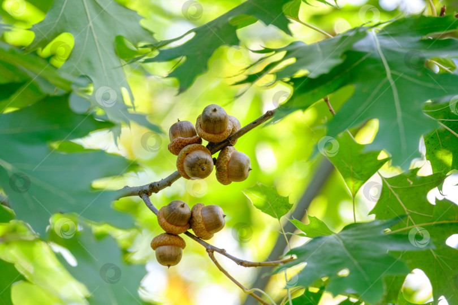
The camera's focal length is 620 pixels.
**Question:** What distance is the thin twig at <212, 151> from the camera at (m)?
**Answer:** Depth: 0.345 m.

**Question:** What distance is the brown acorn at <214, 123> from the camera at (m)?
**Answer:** Depth: 0.329 m.

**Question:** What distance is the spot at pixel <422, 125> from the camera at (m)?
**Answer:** Depth: 0.262 m.

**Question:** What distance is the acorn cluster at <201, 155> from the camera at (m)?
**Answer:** Depth: 0.331 m.

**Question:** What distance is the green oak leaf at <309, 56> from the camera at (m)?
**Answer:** Depth: 0.299 m.

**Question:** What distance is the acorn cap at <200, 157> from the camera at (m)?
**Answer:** Depth: 0.329 m.

